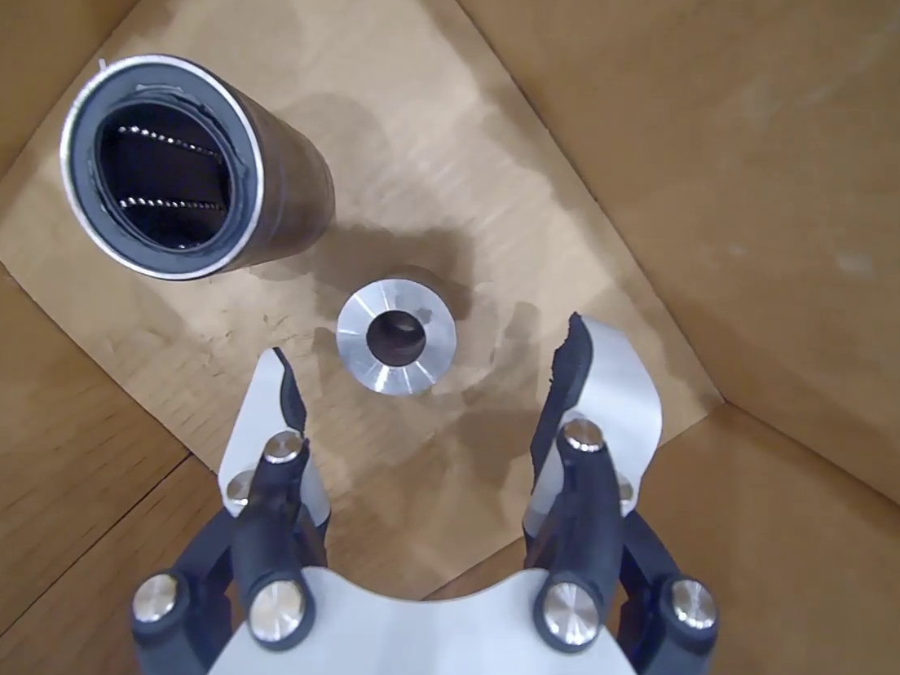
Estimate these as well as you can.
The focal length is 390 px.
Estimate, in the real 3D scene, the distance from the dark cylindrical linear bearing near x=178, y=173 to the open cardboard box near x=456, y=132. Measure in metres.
0.096 m
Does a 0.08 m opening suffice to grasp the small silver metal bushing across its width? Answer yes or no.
Yes
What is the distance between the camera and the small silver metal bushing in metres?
0.130 m
